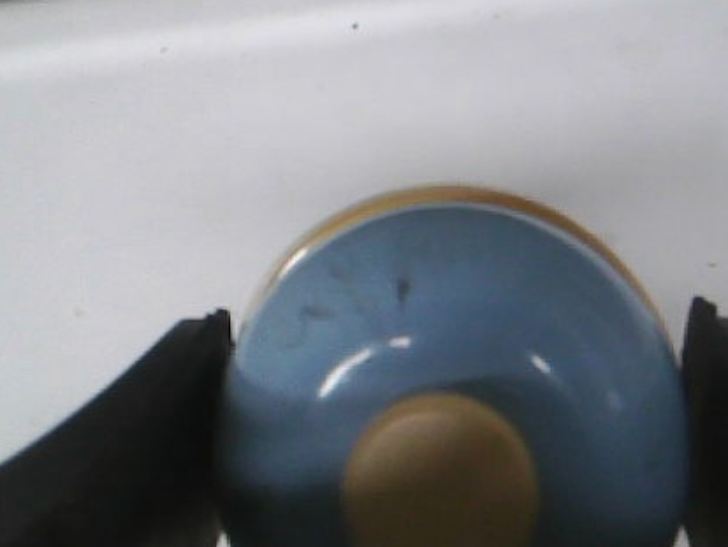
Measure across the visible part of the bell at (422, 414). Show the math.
Physical size ≈ 5.2 cm
Opposite edges: (222, 414), (684, 414)
Size in the image = 684 − 222 = 462 px
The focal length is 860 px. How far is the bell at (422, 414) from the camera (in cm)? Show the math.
Depth = focal length × physical size / size in the image = 860 × 5.2 / 462 = 9.7 cm
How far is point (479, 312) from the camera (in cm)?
9.1
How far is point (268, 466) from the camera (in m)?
0.091
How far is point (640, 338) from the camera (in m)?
0.098
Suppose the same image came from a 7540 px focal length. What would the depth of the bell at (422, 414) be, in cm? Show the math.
Depth = focal length × physical size / size in the image = 7540 × 5.2 / 462 = 84.9 cm
